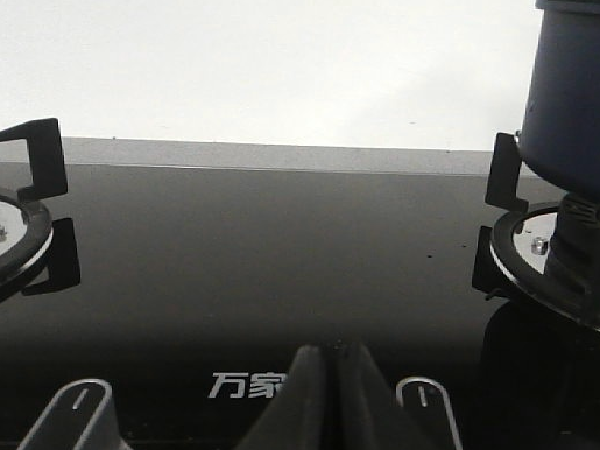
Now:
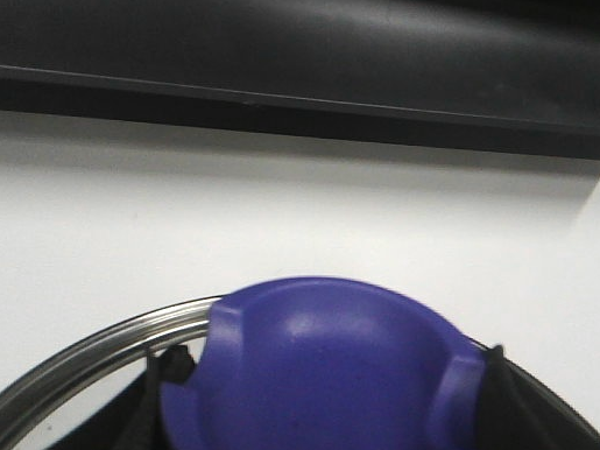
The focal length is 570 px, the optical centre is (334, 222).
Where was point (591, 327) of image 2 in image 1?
out of view
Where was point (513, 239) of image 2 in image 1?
out of view
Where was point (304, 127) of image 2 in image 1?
out of view
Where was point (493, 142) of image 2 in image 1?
out of view
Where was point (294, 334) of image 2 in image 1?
out of view
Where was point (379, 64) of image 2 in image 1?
out of view
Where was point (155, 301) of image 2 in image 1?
out of view
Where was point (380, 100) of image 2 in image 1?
out of view
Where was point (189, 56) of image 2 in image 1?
out of view
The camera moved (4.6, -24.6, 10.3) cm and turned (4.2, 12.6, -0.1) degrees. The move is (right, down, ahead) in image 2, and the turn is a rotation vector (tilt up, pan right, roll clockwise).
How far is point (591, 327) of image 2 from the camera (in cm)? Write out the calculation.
Match in image 1: out of view, so can't triangulate
Estimated depth: about 52.8 cm
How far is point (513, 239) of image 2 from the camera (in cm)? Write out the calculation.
Match in image 1: out of view, so can't triangulate
Estimated depth: about 47.2 cm
